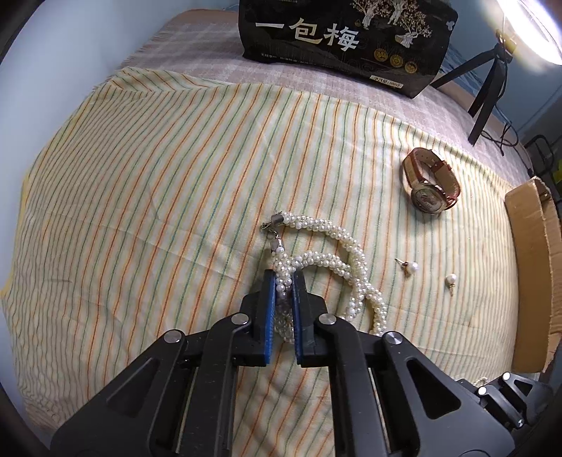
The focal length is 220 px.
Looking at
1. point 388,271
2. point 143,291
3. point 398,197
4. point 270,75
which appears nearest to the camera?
point 143,291

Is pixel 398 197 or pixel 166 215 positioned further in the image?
pixel 398 197

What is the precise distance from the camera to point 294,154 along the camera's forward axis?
0.504ft

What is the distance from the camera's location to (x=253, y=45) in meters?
0.185

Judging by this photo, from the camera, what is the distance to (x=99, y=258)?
0.364ft

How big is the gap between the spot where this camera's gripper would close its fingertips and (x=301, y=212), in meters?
0.044

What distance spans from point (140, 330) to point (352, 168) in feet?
0.615

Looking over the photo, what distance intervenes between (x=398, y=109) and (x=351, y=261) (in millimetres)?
191

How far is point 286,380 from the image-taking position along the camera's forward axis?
0.104 m

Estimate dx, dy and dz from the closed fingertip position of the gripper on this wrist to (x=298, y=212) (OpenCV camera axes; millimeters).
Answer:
(11, -41, 9)

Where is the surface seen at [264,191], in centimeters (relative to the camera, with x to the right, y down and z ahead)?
(-1.1, -2.0, 14.1)

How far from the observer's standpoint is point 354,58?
0.602 ft

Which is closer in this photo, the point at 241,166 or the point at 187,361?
the point at 187,361

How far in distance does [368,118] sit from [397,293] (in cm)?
15.7

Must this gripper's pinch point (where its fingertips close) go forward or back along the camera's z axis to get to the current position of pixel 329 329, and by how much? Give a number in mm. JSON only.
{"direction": "back", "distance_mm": 57}

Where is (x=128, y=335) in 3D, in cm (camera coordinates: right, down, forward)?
(-9.9, 7.3, 10.0)

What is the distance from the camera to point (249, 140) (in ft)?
0.499

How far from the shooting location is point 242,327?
7.5cm

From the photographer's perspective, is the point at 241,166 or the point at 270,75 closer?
the point at 241,166

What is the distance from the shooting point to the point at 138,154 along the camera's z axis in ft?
0.451

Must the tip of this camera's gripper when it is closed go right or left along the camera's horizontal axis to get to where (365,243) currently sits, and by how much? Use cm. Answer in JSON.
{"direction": "right", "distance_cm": 5.7}

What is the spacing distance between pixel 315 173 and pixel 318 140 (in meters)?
0.031

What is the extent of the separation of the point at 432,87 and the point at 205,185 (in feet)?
1.280

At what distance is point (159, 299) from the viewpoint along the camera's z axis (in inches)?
4.34

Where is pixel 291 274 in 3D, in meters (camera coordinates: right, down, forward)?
(0.005, 0.029, 0.119)

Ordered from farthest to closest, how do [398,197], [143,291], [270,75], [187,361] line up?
[270,75], [398,197], [143,291], [187,361]

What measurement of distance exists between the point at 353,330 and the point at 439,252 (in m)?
0.125
